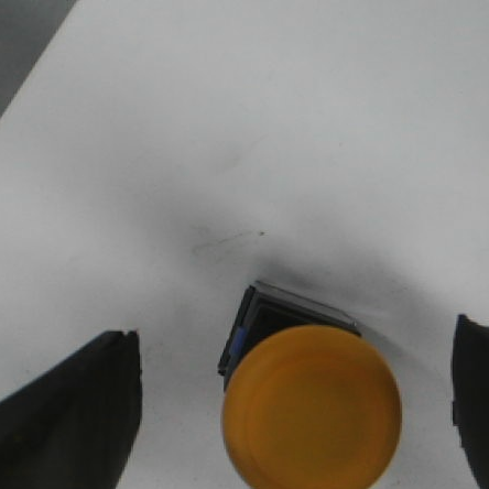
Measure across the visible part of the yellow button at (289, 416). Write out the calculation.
Actual span: about 3.9 cm
Edge pixels: (223, 416), (401, 416)
Apparent span = 401 - 223 = 178 px
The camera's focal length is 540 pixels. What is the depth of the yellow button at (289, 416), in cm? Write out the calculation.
Depth = focal length * actual span / apparent span = 540 * 3.9 / 178 = 11.8 cm
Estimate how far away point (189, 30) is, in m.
0.180
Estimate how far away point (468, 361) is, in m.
0.113
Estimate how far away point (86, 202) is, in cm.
17.9
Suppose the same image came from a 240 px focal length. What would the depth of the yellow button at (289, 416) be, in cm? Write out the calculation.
Depth = focal length * actual span / apparent span = 240 * 3.9 / 178 = 5.3 cm
